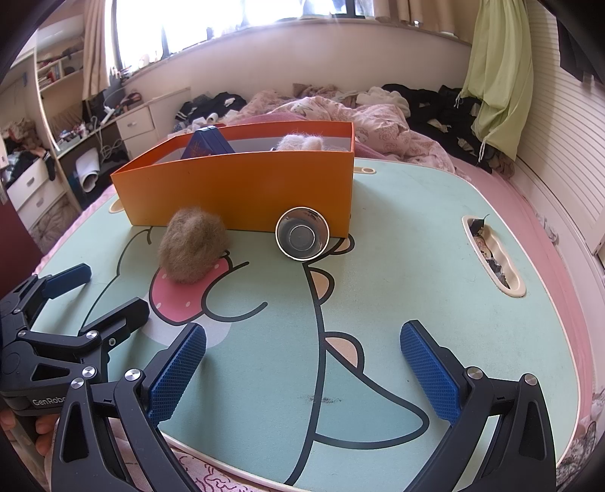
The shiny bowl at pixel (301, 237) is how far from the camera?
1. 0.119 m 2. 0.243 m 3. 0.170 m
3
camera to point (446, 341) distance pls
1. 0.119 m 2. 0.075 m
1
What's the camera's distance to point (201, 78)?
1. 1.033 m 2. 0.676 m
1
